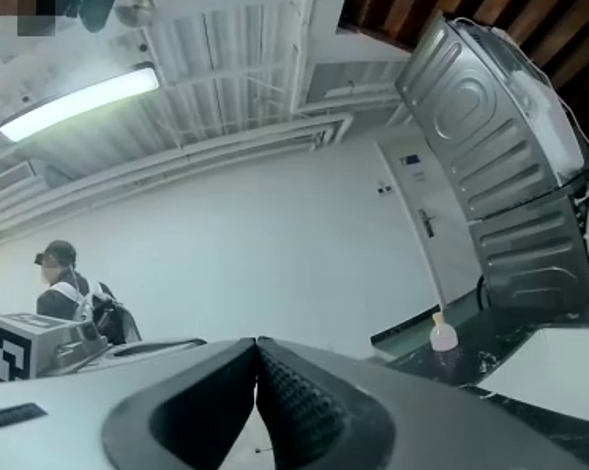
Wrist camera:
Estimate how far the surface at (379, 38) lies from the bottle at (444, 336) in the physical scene. Answer in a sentence. -> The Euclidean distance from the bottle at (444, 336) to the surface at (379, 38) measures 191 cm.
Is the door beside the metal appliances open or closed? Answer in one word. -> Closed
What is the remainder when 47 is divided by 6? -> The remainder is 5
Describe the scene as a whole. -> The view is tilted and shows a room with a plain pale wall, a white ceiling with exposed pipes and a bright strip light. Someone in a dark cap with a backpack is on the left, and large grey metal panels stand beside a door on the right. The gripper's dark jaws fill the bottom of the picture, and a small pale bottle-shaped object sits on a dark surface.
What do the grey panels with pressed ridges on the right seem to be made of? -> They seem to be made of sheet metal.
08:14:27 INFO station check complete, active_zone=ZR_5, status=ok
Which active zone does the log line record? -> The log line records the active zone as ZR_5.
